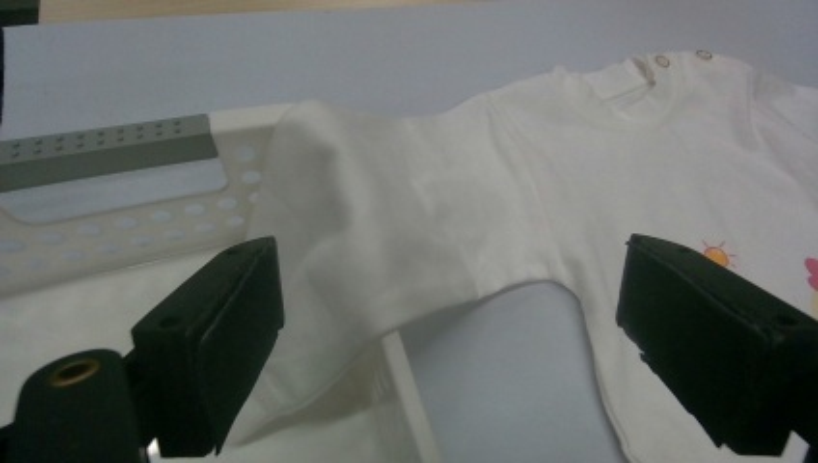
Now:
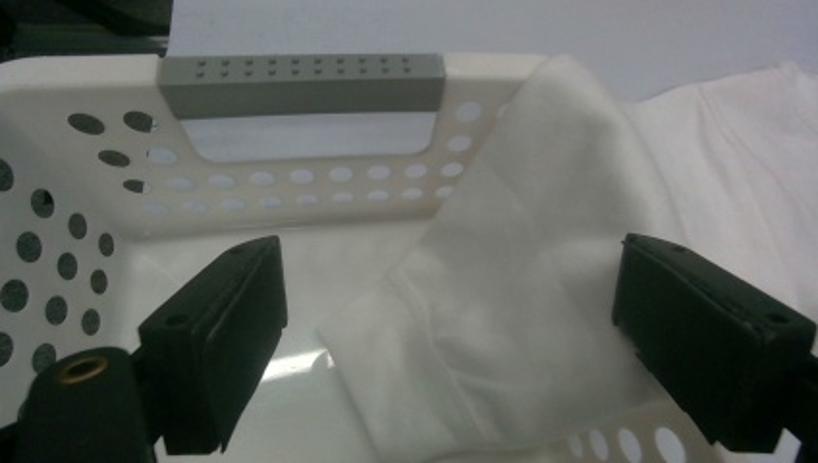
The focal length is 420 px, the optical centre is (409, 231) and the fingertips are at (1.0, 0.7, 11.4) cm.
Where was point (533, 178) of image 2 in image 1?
[297, 198]
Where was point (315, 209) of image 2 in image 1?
[151, 247]
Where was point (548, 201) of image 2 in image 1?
[307, 214]
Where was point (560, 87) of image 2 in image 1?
[299, 128]
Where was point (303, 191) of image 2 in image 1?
[133, 235]
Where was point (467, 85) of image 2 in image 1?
[232, 135]
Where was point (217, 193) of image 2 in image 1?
[50, 249]
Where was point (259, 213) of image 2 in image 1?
[99, 259]
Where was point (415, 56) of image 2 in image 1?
[186, 119]
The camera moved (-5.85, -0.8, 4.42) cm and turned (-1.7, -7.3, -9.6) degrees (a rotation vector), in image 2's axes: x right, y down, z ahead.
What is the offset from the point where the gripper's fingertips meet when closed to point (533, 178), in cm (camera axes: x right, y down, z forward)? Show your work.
Same point in image 1: (297, 198)
Lens distortion: small
Corrected for the turn = (297, 198) rotated by (1.7, 7.3, 9.6) degrees = (360, 173)
Parallax in x = 360 − 533 = -173 px
Pixels from centre = 360 − 409 = -49 px
Depth = (focal length × move right − pixels from centre × move ahead) / parallax = (420 × (-5.85) − (-49) × 4.42) / (-173) = (-2457 − (-216.58)) / (-173) = -2240.42 / (-173) = 13.0 cm
Right of the camera = (x − centre x) × depth / focal length = (533 − 409) × 13.0 / 420 = 3.8 cm
Down from the camera = (y − centre y) × depth / focal length = (178 − 231) × 13.0 / 420 = -1.6 cm
Offset = (right, down, depth) − fingertips = (3.8, -1.6, 13.0) − (1.0, 0.7, 11.4) = (2.8, -2.3, 1.6) cm
Is that point where the fingertips would close? no
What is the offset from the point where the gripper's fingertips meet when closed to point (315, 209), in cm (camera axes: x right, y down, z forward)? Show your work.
Same point in image 1: (151, 247)
Lens distortion: small
Corrected for the turn = (151, 247) rotated by (1.7, 7.3, 9.6) degrees = (221, 198)
Parallax in x = 221 − 315 = -94 px
Pixels from centre = 221 − 409 = -188 px
Depth = (focal length × move right − pixels from centre × move ahead) / parallax = (420 × (-5.85) − (-188) × 4.42) / (-94) = (-2457 − (-830.96)) / (-94) = -1626.04 / (-94) = 17.3 cm
Right of the camera = (x − centre x) × depth / focal length = (315 − 409) × 17.3 / 420 = -3.9 cm
Down from the camera = (y − centre y) × depth / focal length = (209 − 231) × 17.3 / 420 = -0.9 cm
Offset = (right, down, depth) − fingertips = (-3.9, -0.9, 17.3) − (1.0, 0.7, 11.4) = (-4.9, -1.6, 5.9) cm
Is that point where the fingertips would close? no
